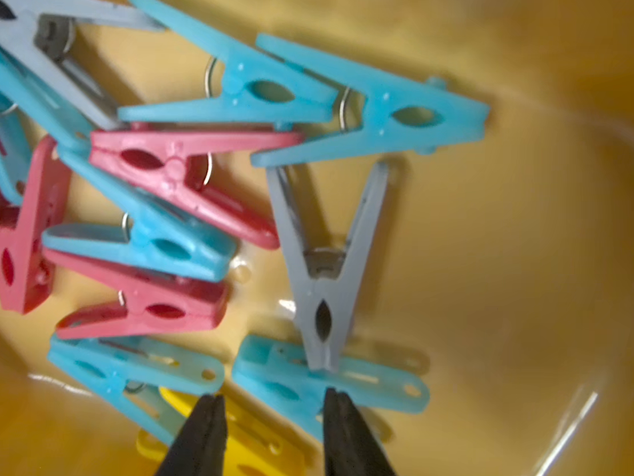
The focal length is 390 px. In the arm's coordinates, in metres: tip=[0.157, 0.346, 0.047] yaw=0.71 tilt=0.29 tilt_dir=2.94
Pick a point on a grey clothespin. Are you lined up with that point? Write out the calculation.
Grey clothespin: pixel (323, 271)
Spot straight below the gripper: (289, 363)
Offset right in the image ≈ 0.009 m
Offset up in the image ≈ 0.028 m
Image right, in the arm's axes = (cos(yaw), sin(yaw)) = (cos(0.71), sin(0.71)) = (0.758, 0.652)
Image up, in the arm's axes = (-sin(yaw), cos(yaw)) = (-0.652, 0.758)
Move = offset right · image right + offset up · image up = 0.009 · (0.758, 0.652) + 0.028 · (-0.652, 0.758) = (-0.011, 0.027) m
Target = tip + move = (0.157, 0.346) + (-0.011, 0.027) = (0.146, 0.373) m
Distance to move = √((-0.011)² + 0.027²) = 0.029 m
Lined up (within 0.02 m)? 0.029 ≥ 0.02, so no
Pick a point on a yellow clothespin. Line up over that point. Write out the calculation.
Yellow clothespin: pixel (262, 461)
Spot straight below the gripper: (289, 363)
Offset right in the image ≈ -0.008 m
Offset up in the image ≈ -0.034 m
Image right, in the arm's axes = (cos(yaw), sin(yaw)) = (cos(0.71), sin(0.71)) = (0.758, 0.652)
Image up, in the arm's axes = (-sin(yaw), cos(yaw)) = (-0.652, 0.758)
Move = offset right · image right + offset up · image up = -0.008 · (0.758, 0.652) + (-0.034) · (-0.652, 0.758) = (0.016, -0.031) m
Target = tip + move = (0.157, 0.346) + (0.016, -0.031) = (0.173, 0.315) m
Distance to move = √(0.016² + (-0.031)²) = 0.035 m
Lined up before the move (within 0.02 m)? 0.035 ≥ 0.02, so no
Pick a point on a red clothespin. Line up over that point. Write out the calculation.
Red clothespin: pixel (11, 226)
Spot straight below the gripper: (289, 363)
Offset right in the image ≈ -0.083 m
Offset up in the image ≈ 0.036 m
Image right, in the arm's axes = (cos(yaw), sin(yaw)) = (cos(0.71), sin(0.71)) = (0.758, 0.652)
Image up, in the arm's axes = (-sin(yaw), cos(yaw)) = (-0.652, 0.758)
Move = offset right · image right + offset up · image up = -0.083 · (0.758, 0.652) + 0.036 · (-0.652, 0.758) = (-0.086, -0.027) m
Target = tip + move = (0.157, 0.346) + (-0.086, -0.027) = (0.071, 0.319) m
Distance to move = √((-0.086)² + (-0.027)²) = 0.090 m
Lined up before the move (within 0.02 m)? 0.090 ≥ 0.02, so no
